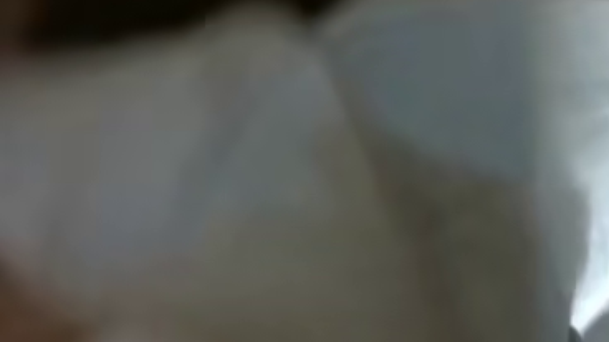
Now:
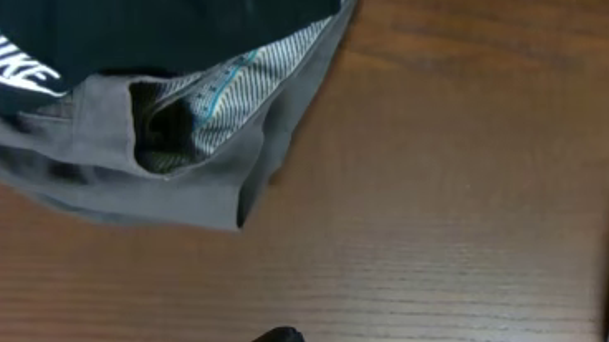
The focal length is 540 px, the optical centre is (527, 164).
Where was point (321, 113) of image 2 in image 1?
out of view
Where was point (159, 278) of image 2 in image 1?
out of view
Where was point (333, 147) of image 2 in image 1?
out of view
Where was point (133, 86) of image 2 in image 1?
out of view
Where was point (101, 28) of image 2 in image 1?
out of view
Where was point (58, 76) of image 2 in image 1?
out of view
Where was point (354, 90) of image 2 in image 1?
out of view
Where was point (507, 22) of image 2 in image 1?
out of view
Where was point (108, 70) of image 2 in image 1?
out of view
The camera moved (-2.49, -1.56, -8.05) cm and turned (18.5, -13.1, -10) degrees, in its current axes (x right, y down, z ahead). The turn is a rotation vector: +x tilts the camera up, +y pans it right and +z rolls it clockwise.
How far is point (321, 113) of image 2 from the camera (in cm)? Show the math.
In image 1: out of view, so can't triangulate
Depth by eye ≈ 30.9 cm
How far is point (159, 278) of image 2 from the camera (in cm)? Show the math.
In image 1: out of view, so can't triangulate
Depth by eye ≈ 30.2 cm
